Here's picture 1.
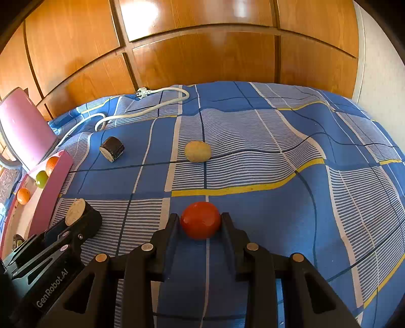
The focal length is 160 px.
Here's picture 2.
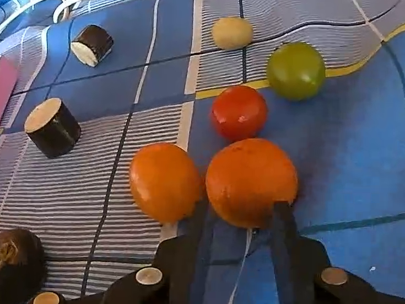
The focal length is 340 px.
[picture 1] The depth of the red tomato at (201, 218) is 11 centimetres.
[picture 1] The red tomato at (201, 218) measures 3 centimetres across.
